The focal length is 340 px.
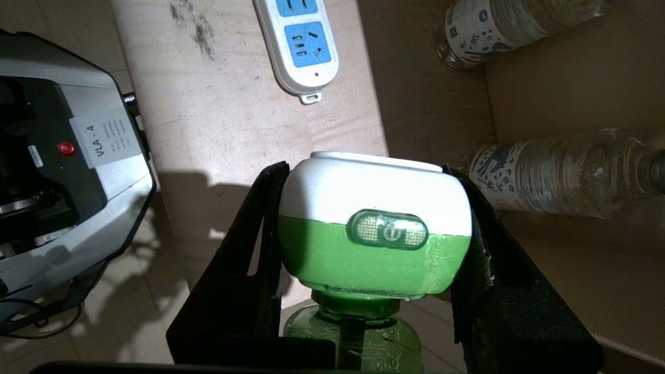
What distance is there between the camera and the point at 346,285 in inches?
3.02

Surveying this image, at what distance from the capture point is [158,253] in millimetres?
940

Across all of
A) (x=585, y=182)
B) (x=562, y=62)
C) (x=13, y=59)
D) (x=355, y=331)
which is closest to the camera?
(x=355, y=331)

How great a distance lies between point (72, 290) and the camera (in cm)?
73.7

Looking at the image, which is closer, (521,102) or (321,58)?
(321,58)

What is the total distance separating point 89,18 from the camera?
81.9 cm

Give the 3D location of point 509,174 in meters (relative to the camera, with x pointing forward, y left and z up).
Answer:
(0.315, -0.163, 0.012)

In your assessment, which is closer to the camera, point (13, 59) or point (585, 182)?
point (585, 182)

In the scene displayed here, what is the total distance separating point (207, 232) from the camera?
10.85 inches

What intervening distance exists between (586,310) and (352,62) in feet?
0.890

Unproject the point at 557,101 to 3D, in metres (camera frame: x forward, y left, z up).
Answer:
(0.326, -0.216, 0.082)

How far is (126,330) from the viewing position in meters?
0.912

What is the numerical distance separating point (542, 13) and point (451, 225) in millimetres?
279

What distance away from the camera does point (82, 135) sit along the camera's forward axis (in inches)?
26.44

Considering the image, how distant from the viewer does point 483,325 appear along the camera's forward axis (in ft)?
0.232

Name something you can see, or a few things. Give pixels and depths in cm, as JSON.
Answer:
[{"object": "strip", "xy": [301, 41], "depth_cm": 28.2}]

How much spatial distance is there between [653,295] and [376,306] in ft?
0.792

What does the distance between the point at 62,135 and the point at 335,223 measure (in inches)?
31.18
